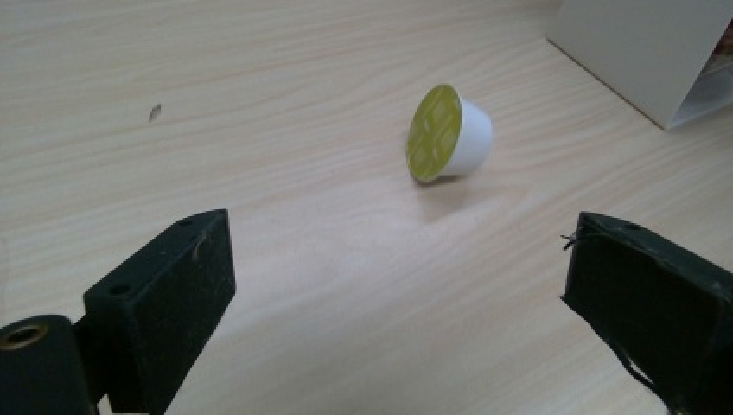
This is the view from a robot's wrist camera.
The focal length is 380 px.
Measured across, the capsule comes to 5 centimetres.
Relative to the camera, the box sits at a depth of 27 centimetres.
